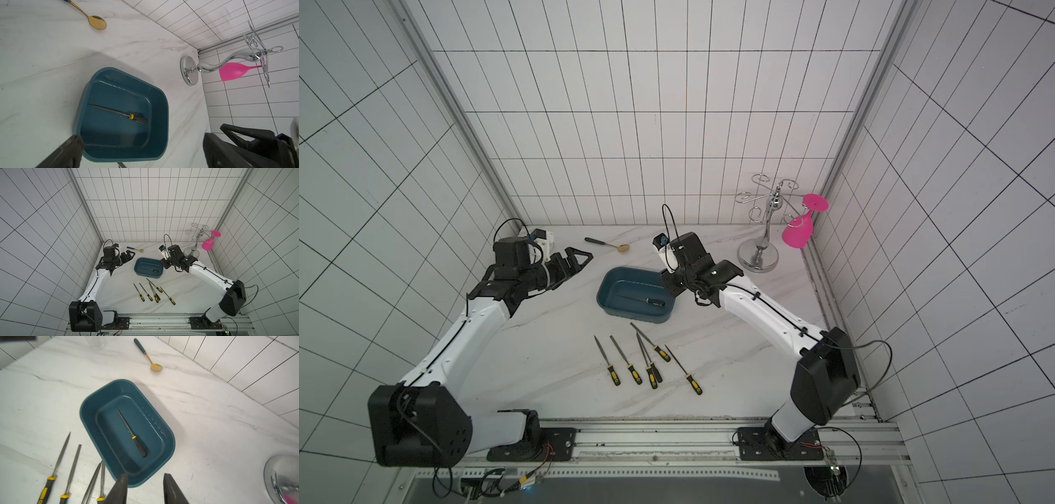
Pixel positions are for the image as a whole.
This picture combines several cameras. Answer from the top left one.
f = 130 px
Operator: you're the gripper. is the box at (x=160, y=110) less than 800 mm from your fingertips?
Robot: yes
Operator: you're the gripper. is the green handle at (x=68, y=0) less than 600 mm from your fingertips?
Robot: yes
